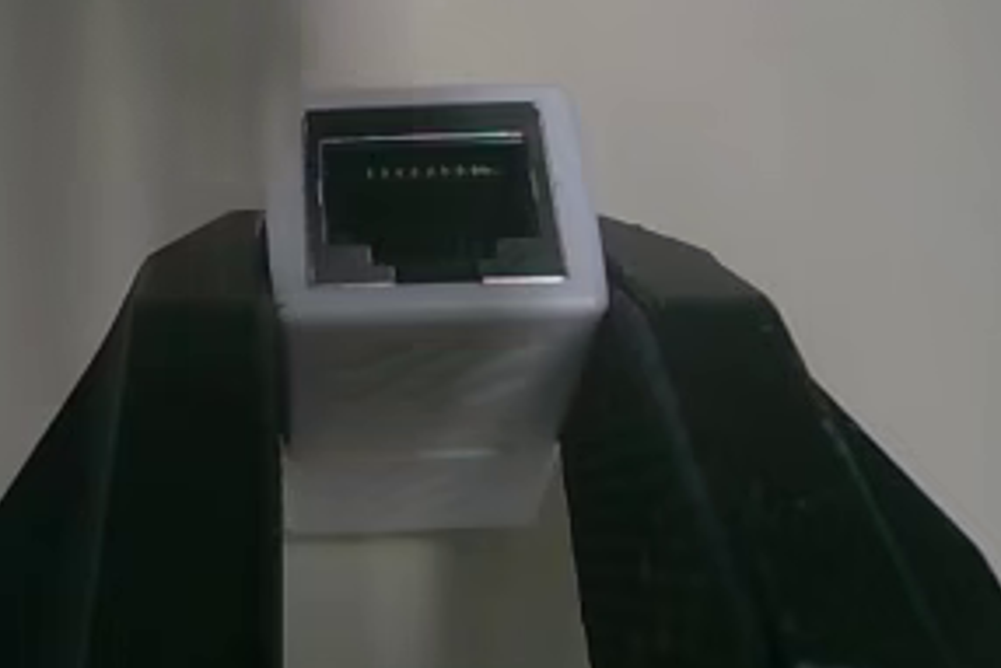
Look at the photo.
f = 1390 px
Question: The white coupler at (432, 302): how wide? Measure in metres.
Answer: Probably around 0.019 metres.

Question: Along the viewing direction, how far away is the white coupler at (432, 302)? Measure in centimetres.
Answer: Somewhere near 8.1 centimetres.

